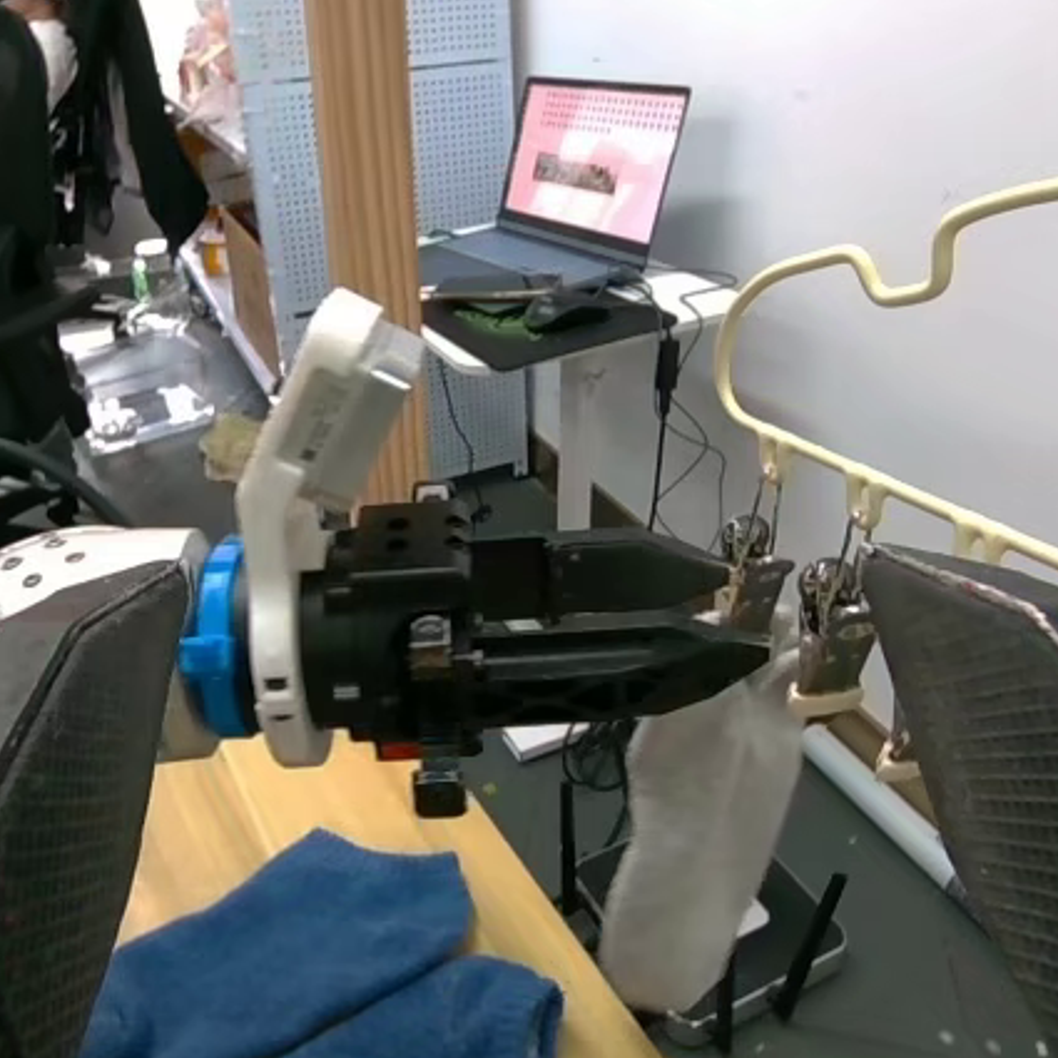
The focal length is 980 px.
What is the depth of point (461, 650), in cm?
22.9
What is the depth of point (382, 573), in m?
0.233
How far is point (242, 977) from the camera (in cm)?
38.8
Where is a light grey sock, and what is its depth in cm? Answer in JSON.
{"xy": [705, 845], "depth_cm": 27.8}
